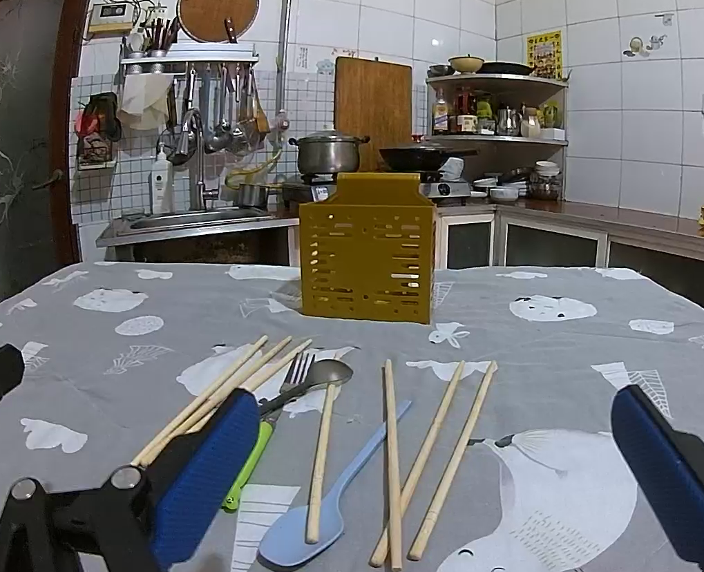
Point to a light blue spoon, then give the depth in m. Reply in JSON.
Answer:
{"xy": [329, 498], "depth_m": 0.218}

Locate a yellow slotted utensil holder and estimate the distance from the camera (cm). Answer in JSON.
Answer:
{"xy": [365, 261], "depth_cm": 47.5}

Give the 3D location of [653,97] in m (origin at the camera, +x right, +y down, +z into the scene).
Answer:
(1.331, -0.864, 1.432)

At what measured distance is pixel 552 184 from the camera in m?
1.973

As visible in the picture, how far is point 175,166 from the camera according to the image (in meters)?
1.630

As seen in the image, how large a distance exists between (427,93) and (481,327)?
197.9cm

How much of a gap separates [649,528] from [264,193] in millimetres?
1717

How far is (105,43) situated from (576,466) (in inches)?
77.93

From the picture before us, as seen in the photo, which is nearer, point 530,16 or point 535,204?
point 535,204

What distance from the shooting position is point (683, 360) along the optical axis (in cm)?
31.9

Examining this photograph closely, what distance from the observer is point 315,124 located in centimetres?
187.9

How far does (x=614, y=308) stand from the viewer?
474 mm

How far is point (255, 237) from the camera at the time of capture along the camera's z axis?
1.405m

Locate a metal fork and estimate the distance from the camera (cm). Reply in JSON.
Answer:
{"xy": [292, 377], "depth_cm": 36.1}

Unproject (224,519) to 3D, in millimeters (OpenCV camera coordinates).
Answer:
(-76, 127, 203)

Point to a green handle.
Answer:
(246, 467)

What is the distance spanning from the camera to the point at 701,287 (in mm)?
994

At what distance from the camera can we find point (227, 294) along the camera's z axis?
0.575 metres

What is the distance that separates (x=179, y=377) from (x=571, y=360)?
0.360m

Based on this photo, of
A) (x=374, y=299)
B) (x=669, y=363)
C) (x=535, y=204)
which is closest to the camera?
(x=669, y=363)

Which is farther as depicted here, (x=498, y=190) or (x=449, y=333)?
(x=498, y=190)
